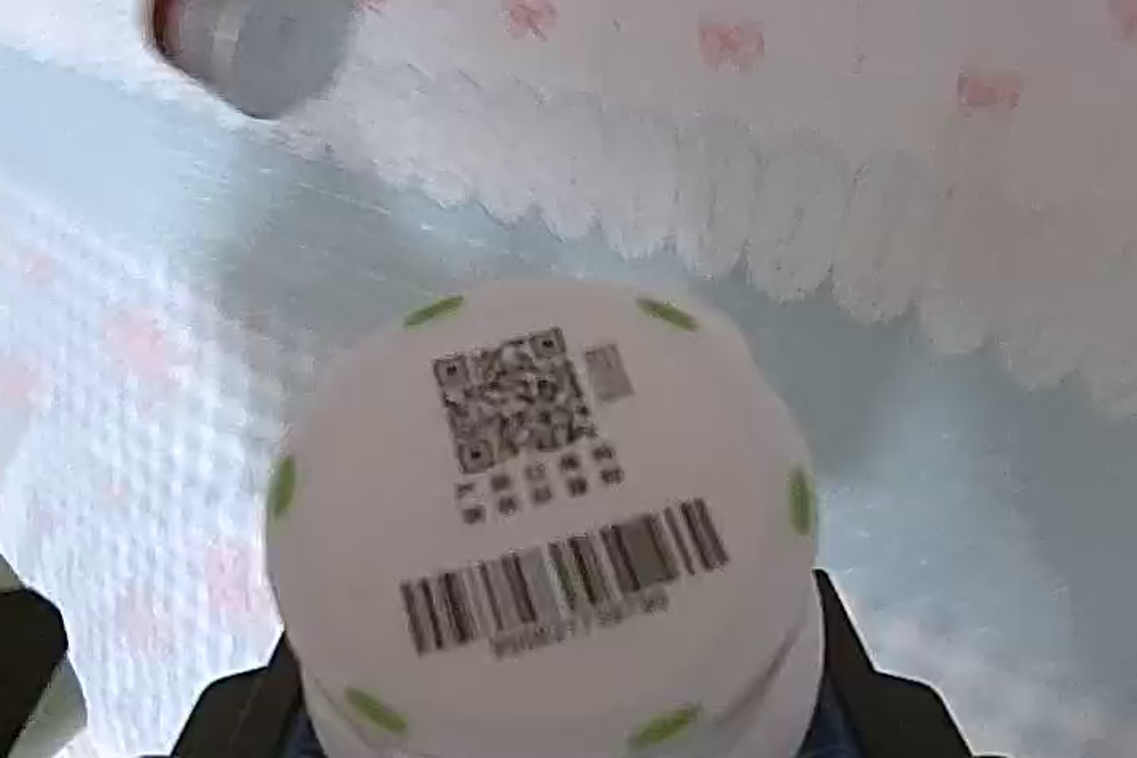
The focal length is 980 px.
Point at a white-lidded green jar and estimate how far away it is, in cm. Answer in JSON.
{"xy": [547, 500], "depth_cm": 7.9}
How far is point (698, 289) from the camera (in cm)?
24.2
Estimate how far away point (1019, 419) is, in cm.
20.4
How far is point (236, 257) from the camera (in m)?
0.34
